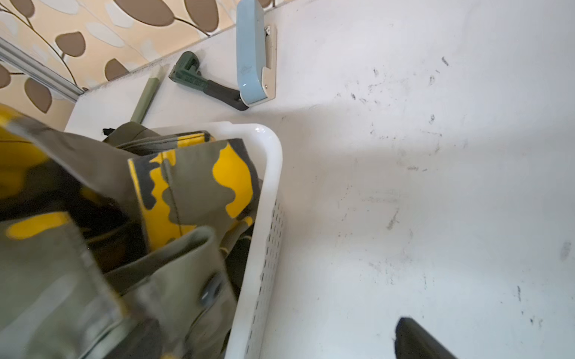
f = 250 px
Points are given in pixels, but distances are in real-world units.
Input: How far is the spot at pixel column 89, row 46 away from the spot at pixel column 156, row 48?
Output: 6.7 in.
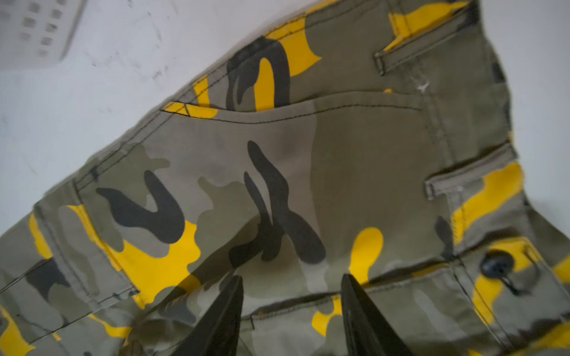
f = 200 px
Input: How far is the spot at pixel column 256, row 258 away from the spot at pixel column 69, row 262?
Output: 7.3 in.
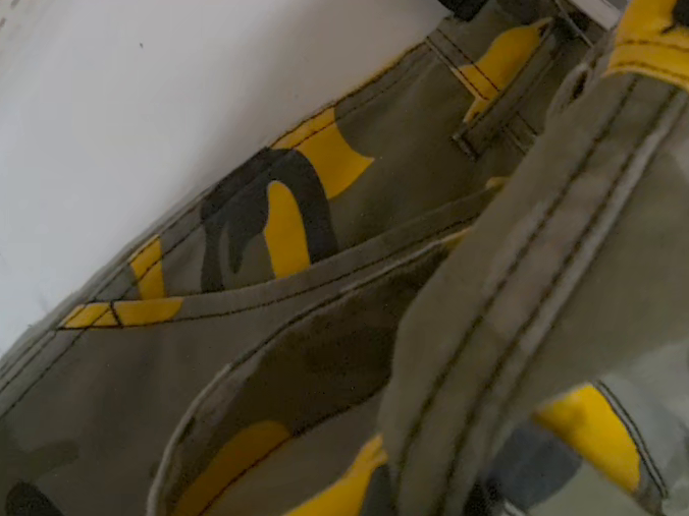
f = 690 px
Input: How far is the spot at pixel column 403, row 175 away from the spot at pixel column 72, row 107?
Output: 5.3 in.
